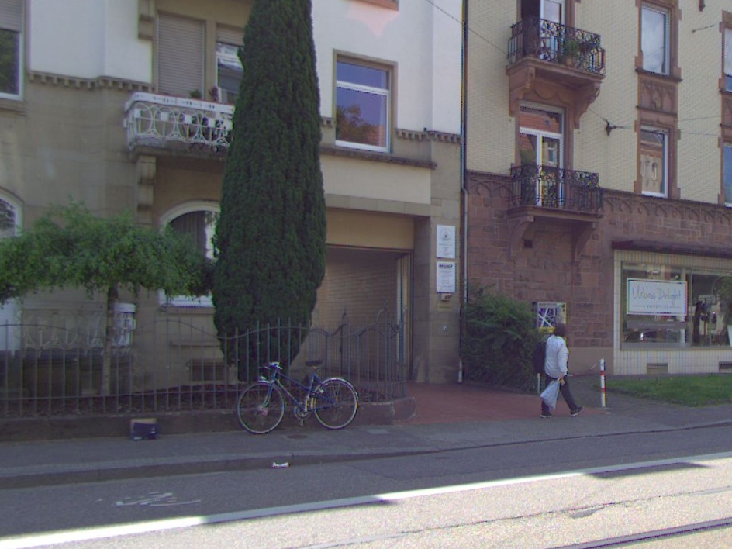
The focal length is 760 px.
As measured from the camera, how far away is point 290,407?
10944 millimetres

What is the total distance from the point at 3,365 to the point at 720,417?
11.3 m

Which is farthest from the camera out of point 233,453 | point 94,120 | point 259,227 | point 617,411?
point 94,120

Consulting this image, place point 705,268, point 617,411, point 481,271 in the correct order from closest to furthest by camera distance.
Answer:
point 617,411 < point 481,271 < point 705,268

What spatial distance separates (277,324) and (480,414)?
11.4 feet

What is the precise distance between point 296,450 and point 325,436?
3.41 ft

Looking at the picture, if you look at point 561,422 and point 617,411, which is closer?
point 561,422

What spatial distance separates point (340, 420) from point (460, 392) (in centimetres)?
429

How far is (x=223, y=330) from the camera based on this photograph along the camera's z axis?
11.6 metres

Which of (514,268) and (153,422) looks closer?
(153,422)

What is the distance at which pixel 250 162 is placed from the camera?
11.6 metres

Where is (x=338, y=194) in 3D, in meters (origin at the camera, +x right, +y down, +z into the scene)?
(-0.55, -1.72, 17.69)

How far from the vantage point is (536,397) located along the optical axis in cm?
1247

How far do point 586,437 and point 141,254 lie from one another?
647 cm

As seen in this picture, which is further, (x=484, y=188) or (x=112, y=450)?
(x=484, y=188)

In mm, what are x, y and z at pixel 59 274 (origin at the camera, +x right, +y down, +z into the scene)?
(-3874, 30, 10842)

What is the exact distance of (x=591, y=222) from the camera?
19511mm

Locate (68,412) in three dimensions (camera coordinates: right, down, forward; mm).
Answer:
(-3519, 1633, 10035)

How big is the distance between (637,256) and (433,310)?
22.8ft

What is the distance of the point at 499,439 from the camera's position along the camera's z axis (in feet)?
33.4

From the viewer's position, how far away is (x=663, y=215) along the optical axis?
850 inches

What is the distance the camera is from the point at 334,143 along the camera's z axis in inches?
706

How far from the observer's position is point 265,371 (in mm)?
10818
